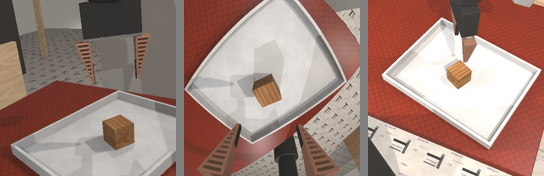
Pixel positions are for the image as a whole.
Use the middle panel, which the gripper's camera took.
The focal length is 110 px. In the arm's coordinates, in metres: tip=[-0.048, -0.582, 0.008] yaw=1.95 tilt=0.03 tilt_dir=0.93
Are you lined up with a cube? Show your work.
Cube: at (266, 91)
Going straight down, the gripper lands at: (267, 95)
Gap right in the image ≈ -0.002 m
Gap up in the image ≈ 0.008 m
Image right, in the arm's axes = (cos(yaw), sin(yaw)) = (cos(1.95), sin(1.95)) = (-0.370, 0.929)
Image up, in the arm's axes = (-sin(yaw), cos(yaw)) = (-0.929, -0.370)
Move = gap right × image right + gap up × image up = -0.002 × (-0.370, 0.929) + 0.008 × (-0.929, -0.370) = (-0.007, -0.005) m
Target = tip + move = (-0.048, -0.582) + (-0.007, -0.005) = (-0.055, -0.587) m
Distance to move = √((-0.007)² + (-0.005)²) = 0.009 m
Lined up (within 0.02 m)? 0.009 < 0.02, so yes
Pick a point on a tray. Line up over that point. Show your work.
Tray: at (260, 55)
Going straight down, the gripper lands at: (267, 95)
Gap right in the image ≈ -0.014 m
Gap up in the image ≈ 0.065 m
Image right, in the arm's axes = (cos(yaw), sin(yaw)) = (cos(1.95), sin(1.95)) = (-0.370, 0.929)
Image up, in the arm's axes = (-sin(yaw), cos(yaw)) = (-0.929, -0.370)
Move = gap right × image right + gap up × image up = -0.014 × (-0.370, 0.929) + 0.065 × (-0.929, -0.370) = (-0.055, -0.037) m
Target = tip + move = (-0.048, -0.582) + (-0.055, -0.037) = (-0.103, -0.619) m
Distance to move = √((-0.055)² + (-0.037)²) = 0.066 m
Lined up before the move (within 0.02 m)? 0.066 ≥ 0.02, so no
